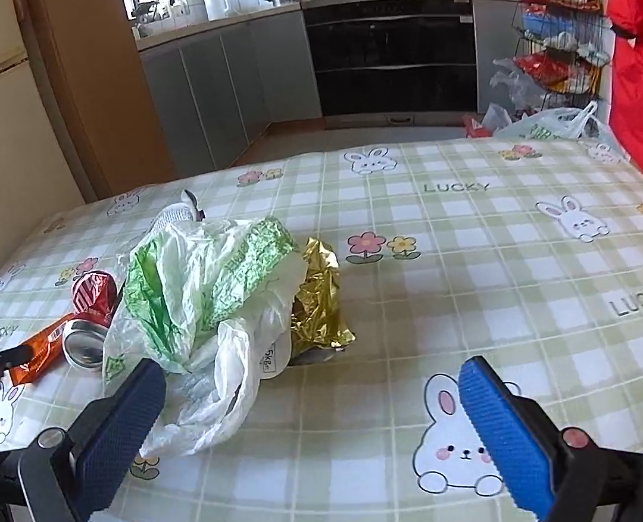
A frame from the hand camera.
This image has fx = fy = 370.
1. From where this photo was taken, how far away is the plastic bag seen at (206, 296), in inches?
The scene depth at the plastic bag seen at (206, 296) is 9.1 inches.
2. From where this photo was taken, how far away is the crumpled gold wrapper seen at (322, 302), in inches?
The scene depth at the crumpled gold wrapper seen at (322, 302) is 11.0 inches.
3. From where this photo was taken, how far away is point (253, 350), in inches?
The scene depth at point (253, 350) is 8.5 inches.
4. From where this photo was taken, how far away is point (442, 337), in inches?
The scene depth at point (442, 337) is 11.4 inches.
5. From where this photo was taken, how far away is point (194, 106), in inches?
The scene depth at point (194, 106) is 54.1 inches.
6. From where this photo was taken, how far away is the packet seen at (42, 349), in inches?
The scene depth at the packet seen at (42, 349) is 12.9 inches.
